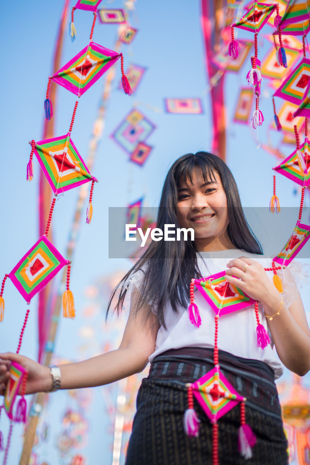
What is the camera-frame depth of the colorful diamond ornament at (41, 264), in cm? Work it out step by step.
Edges: (56, 248), (16, 288)
True span parallel to the image plane ≈ 15.1 cm
Apparent span = sqrt((56 - 16)^2 + (288 - 248)^2) = 57 px
Focal length ≈ 400 px
Distance from the camera = focal length * true span / apparent span = 400 * 15.1 / 57 = 106.0 cm
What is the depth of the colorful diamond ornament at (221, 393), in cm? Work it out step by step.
Edges: (203, 375), (229, 411)
True span parallel to the image plane ≈ 9.2 cm
Apparent span = sqrt((229 - 203)^2 + (411 - 375)^2) = 44 px
Distance from the camera = focal length * true span / apparent span = 400 * 9.2 / 44 = 83.6 cm
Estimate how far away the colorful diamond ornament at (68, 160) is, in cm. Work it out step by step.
Edges: (50, 138), (75, 187)
True span parallel to the image plane ≈ 16.3 cm
Apparent span = sqrt((75 - 50)^2 + (187 - 138)^2) = 55 px
Distance from the camera = focal length * true span / apparent span = 400 * 16.3 / 55 = 118.5 cm
